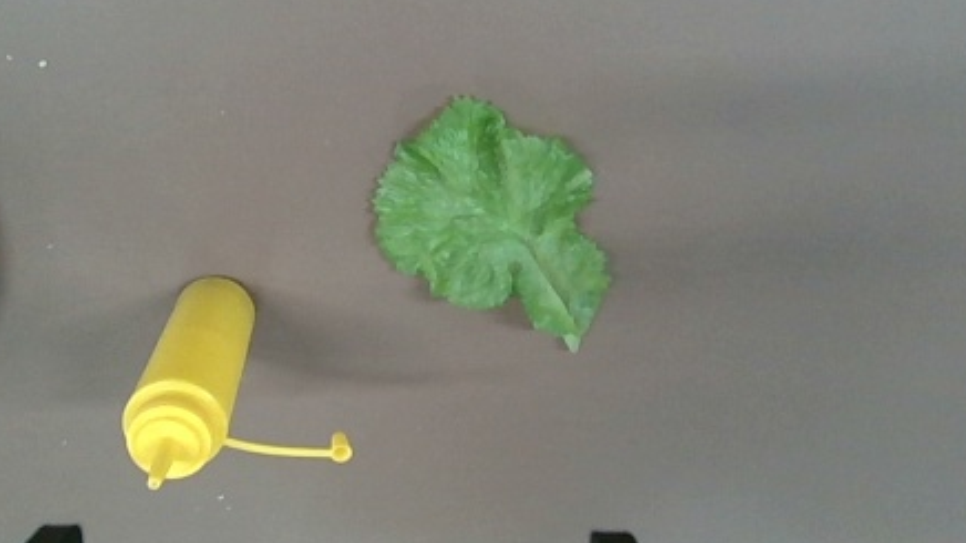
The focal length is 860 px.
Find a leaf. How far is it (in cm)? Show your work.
Pixel: (477, 200)
Opposite edges: (391, 163), (607, 271)
Span in pixels = √((607 - 391)² + (271 - 163)²) = 241 px
Actual span ≈ 14.4 cm
Depth = focal length · actual span / span in pixels = 860 · 14.4 / 241 = 51.4 cm
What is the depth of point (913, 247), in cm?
52.1
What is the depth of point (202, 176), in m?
0.495
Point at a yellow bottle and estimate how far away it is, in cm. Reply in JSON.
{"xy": [178, 413], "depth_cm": 37.6}
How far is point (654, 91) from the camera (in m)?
0.484
